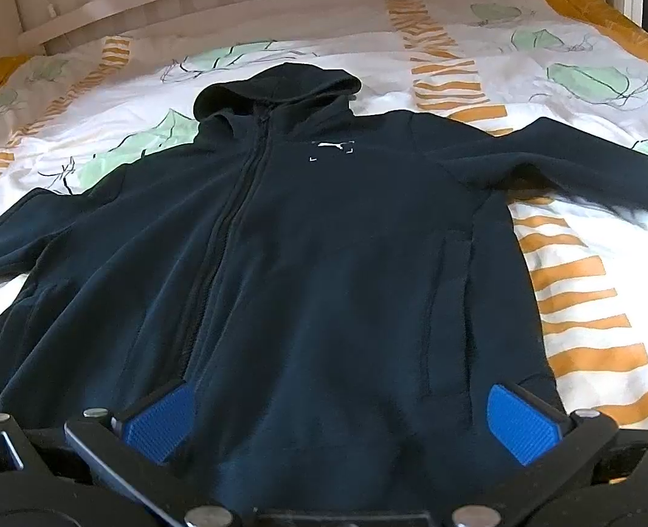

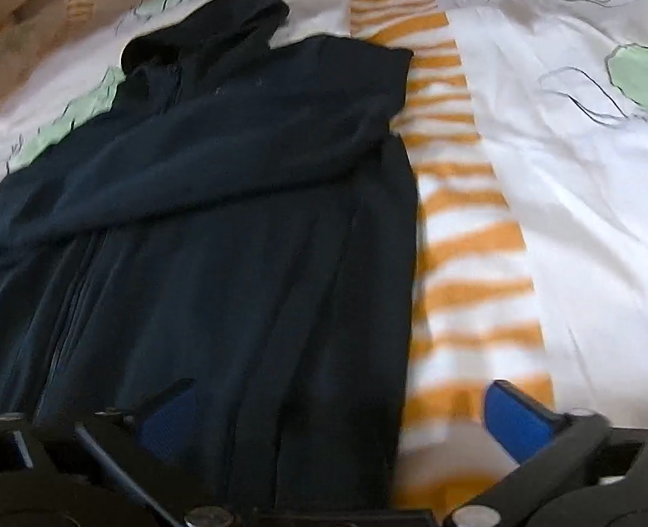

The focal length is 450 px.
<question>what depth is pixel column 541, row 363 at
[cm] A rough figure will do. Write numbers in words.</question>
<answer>Sixteen centimetres.</answer>
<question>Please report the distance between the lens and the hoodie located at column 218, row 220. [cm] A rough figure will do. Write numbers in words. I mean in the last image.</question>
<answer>Twenty-six centimetres.</answer>
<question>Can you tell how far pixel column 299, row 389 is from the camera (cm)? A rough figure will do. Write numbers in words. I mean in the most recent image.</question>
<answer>Eighteen centimetres.</answer>
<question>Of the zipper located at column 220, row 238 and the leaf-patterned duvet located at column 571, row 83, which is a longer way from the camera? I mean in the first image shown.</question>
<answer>The leaf-patterned duvet.</answer>
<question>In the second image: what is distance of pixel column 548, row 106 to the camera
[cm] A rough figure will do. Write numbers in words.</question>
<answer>Twenty-five centimetres.</answer>
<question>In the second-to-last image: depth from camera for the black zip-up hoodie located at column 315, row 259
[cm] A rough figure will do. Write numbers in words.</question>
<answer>Thirty-one centimetres.</answer>
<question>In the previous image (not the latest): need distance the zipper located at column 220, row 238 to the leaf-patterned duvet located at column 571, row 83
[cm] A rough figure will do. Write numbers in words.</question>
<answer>Fifty centimetres.</answer>
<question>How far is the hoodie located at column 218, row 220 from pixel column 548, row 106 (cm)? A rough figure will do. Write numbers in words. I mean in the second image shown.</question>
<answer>Twenty-two centimetres.</answer>
